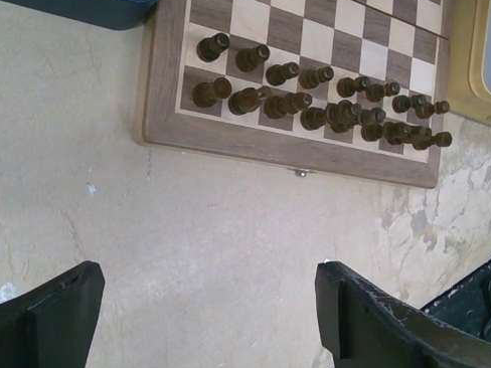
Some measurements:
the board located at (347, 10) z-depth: 355mm
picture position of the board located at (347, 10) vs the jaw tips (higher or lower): Higher
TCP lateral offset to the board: Right by 99mm
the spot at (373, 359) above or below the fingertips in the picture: Below
